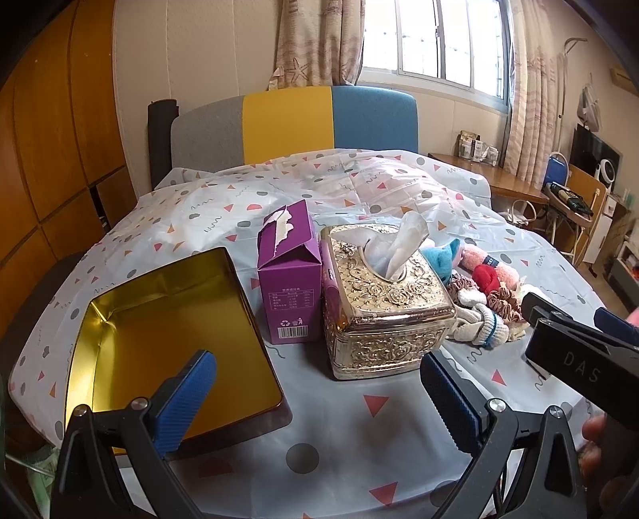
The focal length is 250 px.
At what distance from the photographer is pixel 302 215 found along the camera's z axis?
24.8 centimetres

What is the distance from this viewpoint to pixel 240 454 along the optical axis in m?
0.182

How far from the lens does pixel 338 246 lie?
0.884ft

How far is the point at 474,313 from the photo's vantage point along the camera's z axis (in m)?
0.266

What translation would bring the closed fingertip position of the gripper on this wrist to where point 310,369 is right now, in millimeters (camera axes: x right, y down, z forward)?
(-8, 67, 132)

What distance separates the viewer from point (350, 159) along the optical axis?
783 mm

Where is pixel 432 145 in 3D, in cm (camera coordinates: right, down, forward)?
(65.8, -76.4, 113.7)

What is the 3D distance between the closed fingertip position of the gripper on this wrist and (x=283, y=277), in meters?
0.104

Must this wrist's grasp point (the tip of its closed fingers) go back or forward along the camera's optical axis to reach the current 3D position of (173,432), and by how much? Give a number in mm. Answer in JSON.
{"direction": "back", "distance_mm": 67}

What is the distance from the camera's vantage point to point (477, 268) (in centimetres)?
33.6

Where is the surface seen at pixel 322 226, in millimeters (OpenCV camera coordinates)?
(11, -109, 498)

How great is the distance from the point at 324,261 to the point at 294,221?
53 mm

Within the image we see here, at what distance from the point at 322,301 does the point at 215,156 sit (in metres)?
0.957

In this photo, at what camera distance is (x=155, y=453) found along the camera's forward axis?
0.140ft

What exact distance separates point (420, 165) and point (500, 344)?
2.342 feet

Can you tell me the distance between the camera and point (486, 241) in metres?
0.467

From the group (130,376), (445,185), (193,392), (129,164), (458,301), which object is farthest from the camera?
(129,164)

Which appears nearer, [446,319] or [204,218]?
[446,319]

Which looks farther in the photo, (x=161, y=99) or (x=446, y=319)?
(x=161, y=99)

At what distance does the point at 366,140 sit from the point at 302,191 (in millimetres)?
421

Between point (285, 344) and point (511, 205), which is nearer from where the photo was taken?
point (285, 344)

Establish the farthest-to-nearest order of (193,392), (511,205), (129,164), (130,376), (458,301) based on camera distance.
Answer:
(129,164) > (511,205) > (458,301) > (130,376) > (193,392)

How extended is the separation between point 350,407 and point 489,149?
1.575m

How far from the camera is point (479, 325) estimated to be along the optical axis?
0.847 feet

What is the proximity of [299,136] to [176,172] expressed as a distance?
573mm

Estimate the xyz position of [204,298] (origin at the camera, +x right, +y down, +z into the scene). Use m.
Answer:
(-0.174, 0.031, 0.350)

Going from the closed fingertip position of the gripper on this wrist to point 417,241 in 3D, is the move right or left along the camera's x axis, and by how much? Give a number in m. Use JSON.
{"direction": "right", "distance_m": 0.089}
